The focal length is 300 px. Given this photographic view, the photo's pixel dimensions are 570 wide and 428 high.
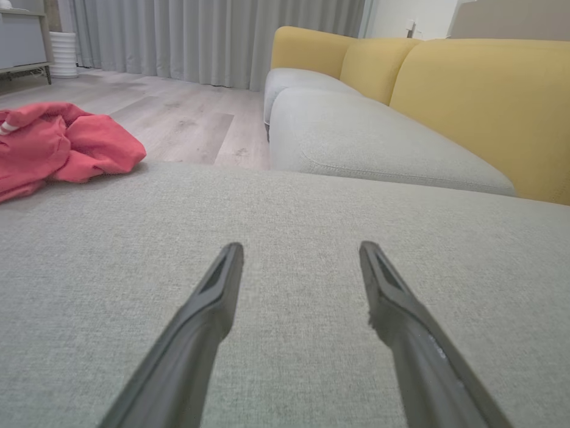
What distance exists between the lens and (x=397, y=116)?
1099 mm

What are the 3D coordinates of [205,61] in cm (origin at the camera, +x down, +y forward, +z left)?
(-168.3, 339.8, 87.3)

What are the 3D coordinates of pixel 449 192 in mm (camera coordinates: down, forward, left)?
(-32, 436, -248)

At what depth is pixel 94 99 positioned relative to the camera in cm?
221.6

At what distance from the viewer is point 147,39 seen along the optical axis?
3288 millimetres

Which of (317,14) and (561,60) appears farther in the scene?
(317,14)

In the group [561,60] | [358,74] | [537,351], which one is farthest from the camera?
[358,74]

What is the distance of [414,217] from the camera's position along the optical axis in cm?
33.2

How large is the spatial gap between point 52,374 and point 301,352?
131mm

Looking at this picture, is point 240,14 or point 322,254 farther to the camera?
point 240,14

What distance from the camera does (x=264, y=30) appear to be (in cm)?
329.7

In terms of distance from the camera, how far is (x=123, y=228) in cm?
25.6

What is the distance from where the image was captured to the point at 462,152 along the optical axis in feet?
2.646

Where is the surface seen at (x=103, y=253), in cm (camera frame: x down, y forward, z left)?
(2.9, 22.7, 13.6)

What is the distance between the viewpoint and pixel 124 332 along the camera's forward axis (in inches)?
6.80

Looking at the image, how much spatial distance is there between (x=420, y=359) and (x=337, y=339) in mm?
129

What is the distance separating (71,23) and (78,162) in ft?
13.066

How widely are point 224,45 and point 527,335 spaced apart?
377.0 centimetres

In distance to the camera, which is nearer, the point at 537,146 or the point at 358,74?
the point at 537,146

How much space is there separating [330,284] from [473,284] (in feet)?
0.415

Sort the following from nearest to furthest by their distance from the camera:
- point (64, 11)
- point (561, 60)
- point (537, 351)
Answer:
point (537, 351) → point (561, 60) → point (64, 11)

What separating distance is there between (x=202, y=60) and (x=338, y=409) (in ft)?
12.505

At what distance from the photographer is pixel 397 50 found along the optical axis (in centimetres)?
160.5
